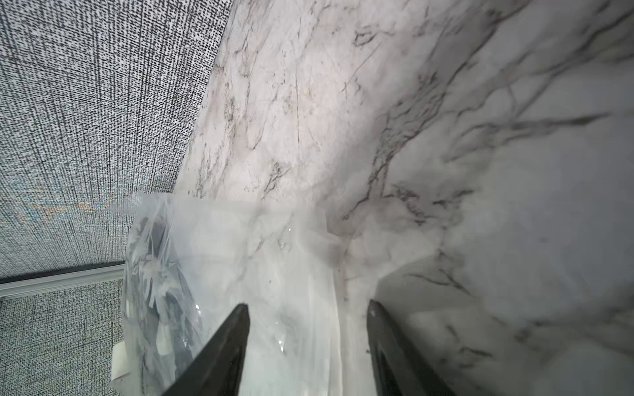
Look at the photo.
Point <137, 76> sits 0.30 meters from the camera.
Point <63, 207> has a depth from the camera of 0.49 meters.
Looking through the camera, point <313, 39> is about 0.13 meters away.
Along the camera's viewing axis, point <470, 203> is 0.07 meters out.
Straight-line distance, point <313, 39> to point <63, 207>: 0.67 meters.
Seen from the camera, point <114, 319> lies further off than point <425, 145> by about 0.69 meters.
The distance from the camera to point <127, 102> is 0.33 meters.
